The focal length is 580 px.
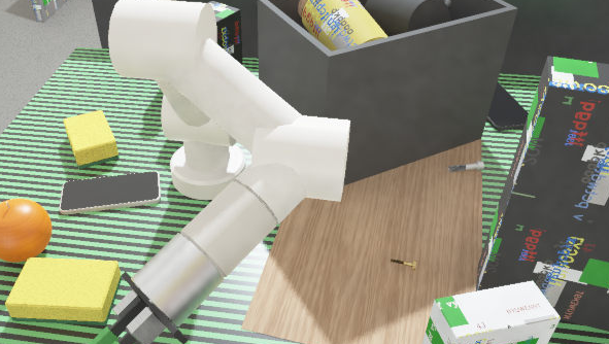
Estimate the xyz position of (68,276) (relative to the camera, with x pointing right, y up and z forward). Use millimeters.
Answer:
(-278, -123, 658)

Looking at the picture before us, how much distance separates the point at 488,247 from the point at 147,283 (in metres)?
0.387

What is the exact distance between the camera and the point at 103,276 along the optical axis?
660 millimetres

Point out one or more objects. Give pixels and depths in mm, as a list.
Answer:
- bolt [467,167]: 877 mm
- sponge [65,291]: 640 mm

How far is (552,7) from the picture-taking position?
116.9cm

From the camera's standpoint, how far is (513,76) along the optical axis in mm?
1113

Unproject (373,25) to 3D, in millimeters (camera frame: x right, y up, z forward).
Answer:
(88, 190, 755)

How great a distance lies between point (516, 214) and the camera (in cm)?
60.8

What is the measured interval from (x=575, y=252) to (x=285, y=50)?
0.433m

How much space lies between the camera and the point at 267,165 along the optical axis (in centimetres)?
56.6

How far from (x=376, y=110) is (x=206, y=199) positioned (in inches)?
10.50

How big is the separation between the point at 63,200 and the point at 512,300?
60.3 cm

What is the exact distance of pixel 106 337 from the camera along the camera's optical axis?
52.8 centimetres

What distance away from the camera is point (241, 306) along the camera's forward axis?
675 mm

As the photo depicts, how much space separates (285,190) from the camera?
1.846ft

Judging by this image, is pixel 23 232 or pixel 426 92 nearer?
pixel 23 232

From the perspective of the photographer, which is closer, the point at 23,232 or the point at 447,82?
the point at 23,232
